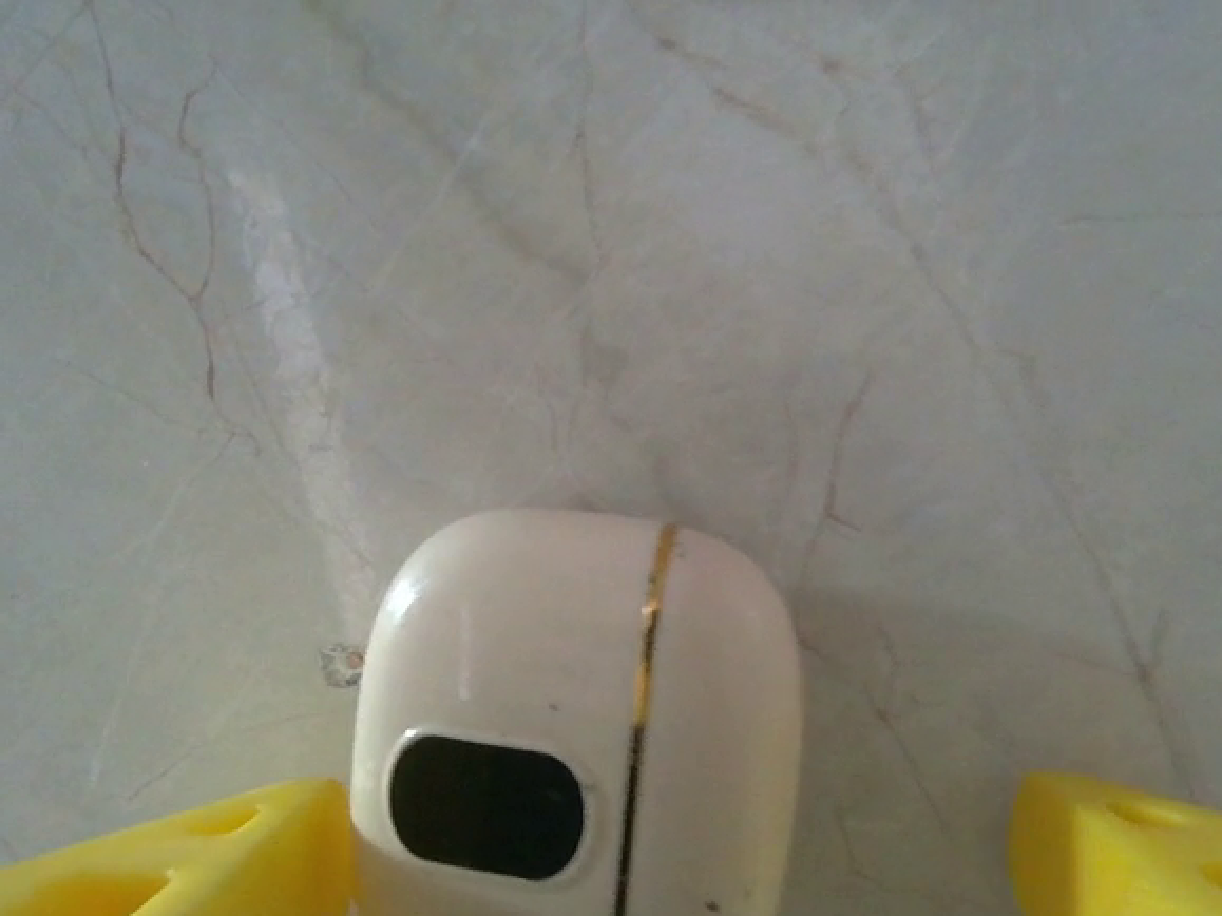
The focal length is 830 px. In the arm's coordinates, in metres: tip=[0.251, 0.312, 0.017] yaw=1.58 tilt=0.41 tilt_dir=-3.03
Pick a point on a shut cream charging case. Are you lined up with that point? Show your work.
Shut cream charging case: pixel (581, 760)
Going straight down, the gripper lands at: (678, 822)
Offset right in the picture ~ -0.008 m
Offset up in the picture ~ 0.014 m
Picture right, in the arm's axes = (cos(yaw), sin(yaw)) = (cos(1.58), sin(1.58)) = (-0.009, 1.000)
Picture up, in the arm's axes = (-sin(yaw), cos(yaw)) = (-1.000, -0.009)
Move = offset right * picture right + offset up * picture up = -0.008 * (-0.009, 1.000) + 0.014 * (-1.000, -0.009) = (-0.014, -0.008) m
Target = tip + move = (0.251, 0.312) + (-0.014, -0.008) = (0.237, 0.304) m
Distance to move = sqrt((-0.014)**2 + (-0.008)**2) = 0.016 m
Lined up (within 0.02 m)? 0.016 < 0.02, so yes
